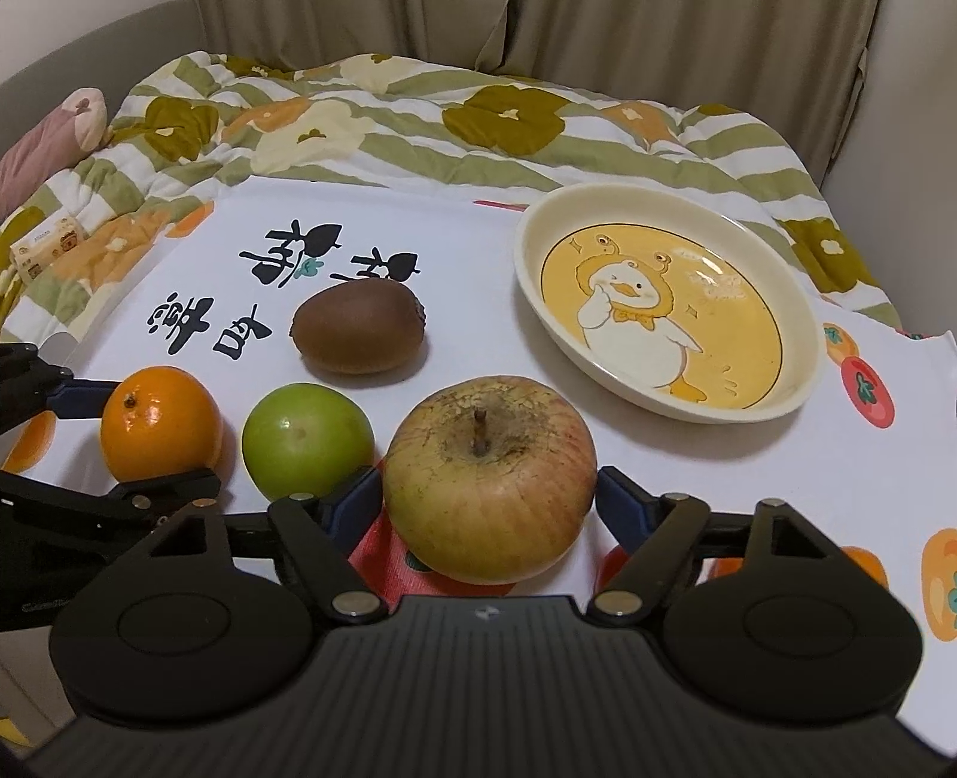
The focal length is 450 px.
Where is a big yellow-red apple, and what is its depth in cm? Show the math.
Position in the image: (489, 482)
Opposite edges: (383, 480), (596, 480)
Size in the image = 596 - 383 = 213 px
Real size ≈ 6.1 cm
Depth = focal length * real size / size in the image = 450 * 6.1 / 213 = 12.9 cm
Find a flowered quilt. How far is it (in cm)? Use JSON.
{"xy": [419, 126], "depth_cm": 78.0}
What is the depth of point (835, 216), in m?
0.951
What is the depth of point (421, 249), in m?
0.278
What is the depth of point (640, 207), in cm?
29.6
